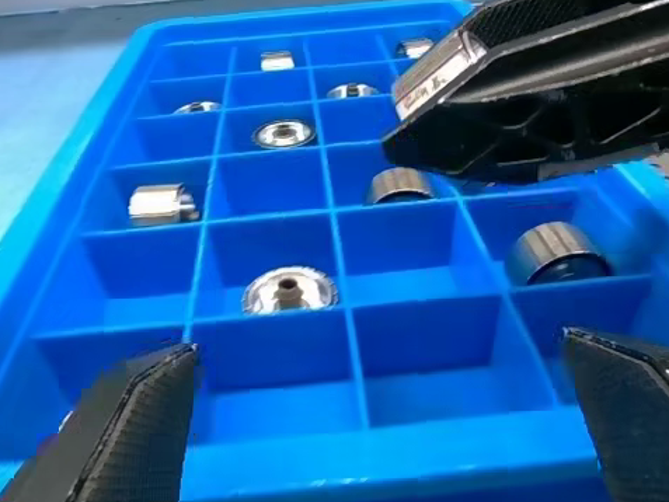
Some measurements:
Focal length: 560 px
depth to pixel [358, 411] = 0.145 metres.
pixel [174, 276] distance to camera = 0.224 metres.
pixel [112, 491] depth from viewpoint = 0.066 metres.
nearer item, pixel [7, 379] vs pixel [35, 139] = Pixel [7, 379].
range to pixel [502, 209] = 0.221 metres.
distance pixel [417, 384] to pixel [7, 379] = 0.125 metres.
